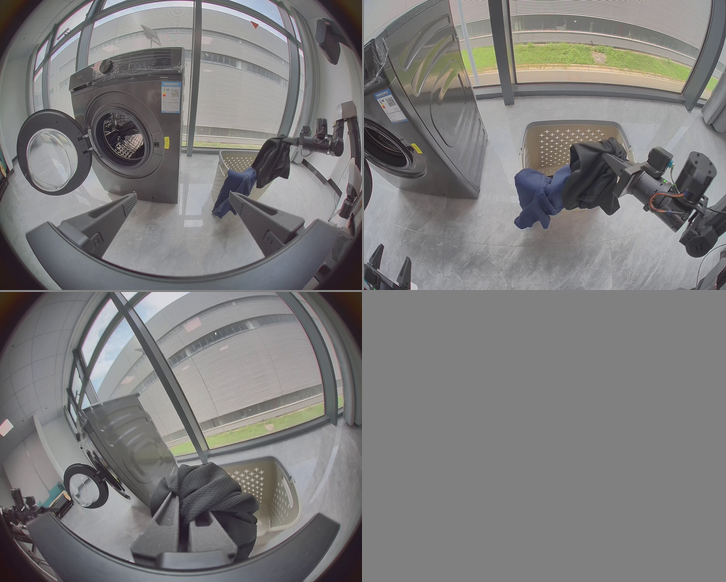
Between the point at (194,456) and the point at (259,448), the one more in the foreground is the point at (259,448).
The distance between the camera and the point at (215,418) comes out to thirty-five inches.
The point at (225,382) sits twenty-eight inches from the camera.
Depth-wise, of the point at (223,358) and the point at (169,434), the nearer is the point at (223,358).
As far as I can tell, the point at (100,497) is twenty-five inches from the camera.
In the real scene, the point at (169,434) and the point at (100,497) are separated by thirty-nine inches, point to point.
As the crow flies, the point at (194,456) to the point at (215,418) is nineteen inches.
